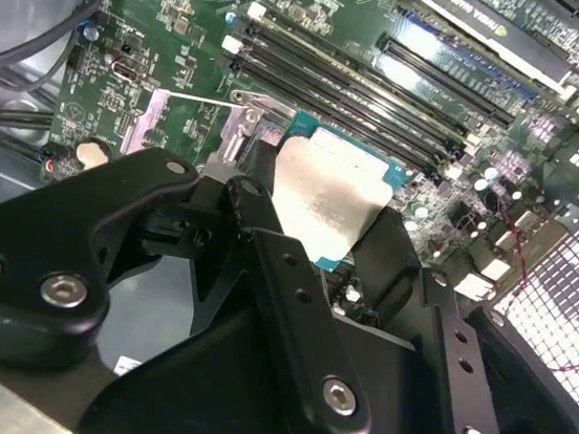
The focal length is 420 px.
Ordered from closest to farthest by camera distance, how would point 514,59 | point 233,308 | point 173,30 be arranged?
point 233,308
point 514,59
point 173,30

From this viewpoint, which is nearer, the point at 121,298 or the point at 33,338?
the point at 33,338

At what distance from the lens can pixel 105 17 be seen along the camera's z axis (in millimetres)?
228

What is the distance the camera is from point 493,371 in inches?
4.03

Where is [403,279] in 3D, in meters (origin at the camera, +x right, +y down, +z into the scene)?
(0.035, 0.019, 0.125)

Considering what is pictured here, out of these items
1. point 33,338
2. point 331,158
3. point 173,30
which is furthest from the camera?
point 173,30

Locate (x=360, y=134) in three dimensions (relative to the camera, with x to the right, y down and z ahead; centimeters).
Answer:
(4.4, -5.1, 25.5)

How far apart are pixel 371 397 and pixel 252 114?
0.202m

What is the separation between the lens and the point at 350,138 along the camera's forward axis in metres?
0.140

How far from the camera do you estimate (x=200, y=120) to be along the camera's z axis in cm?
25.7

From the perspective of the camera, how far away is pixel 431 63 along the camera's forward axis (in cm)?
23.2

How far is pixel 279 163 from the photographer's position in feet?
0.448

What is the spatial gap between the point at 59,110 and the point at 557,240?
319 millimetres

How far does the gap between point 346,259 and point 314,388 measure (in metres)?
0.248

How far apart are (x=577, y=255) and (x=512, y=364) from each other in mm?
179

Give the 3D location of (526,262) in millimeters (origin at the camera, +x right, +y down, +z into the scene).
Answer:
(154, 30, 267)

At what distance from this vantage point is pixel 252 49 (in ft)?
0.753

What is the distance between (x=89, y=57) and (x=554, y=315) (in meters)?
0.306

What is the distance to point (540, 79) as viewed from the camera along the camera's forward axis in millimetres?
168

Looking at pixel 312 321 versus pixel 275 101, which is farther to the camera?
pixel 275 101

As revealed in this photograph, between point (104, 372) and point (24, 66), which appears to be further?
point (24, 66)

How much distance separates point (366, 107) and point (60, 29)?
165 millimetres

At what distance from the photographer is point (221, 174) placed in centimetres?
12.5
